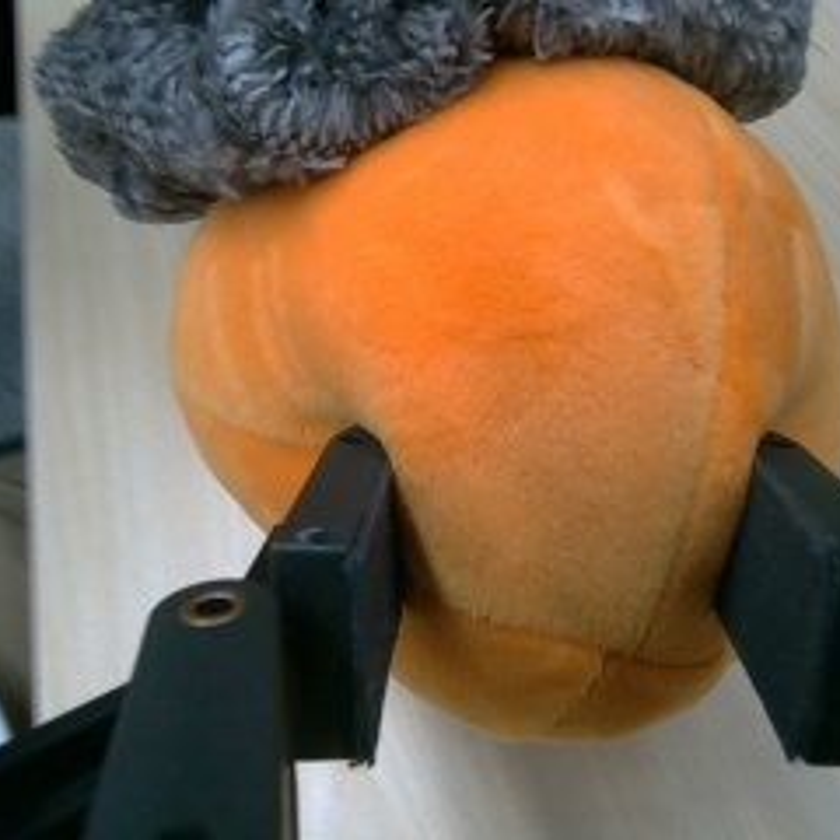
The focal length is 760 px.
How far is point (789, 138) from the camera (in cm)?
30.7
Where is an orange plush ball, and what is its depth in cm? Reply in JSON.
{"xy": [537, 299], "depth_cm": 8.3}
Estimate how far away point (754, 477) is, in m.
0.084
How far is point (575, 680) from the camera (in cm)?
8.8
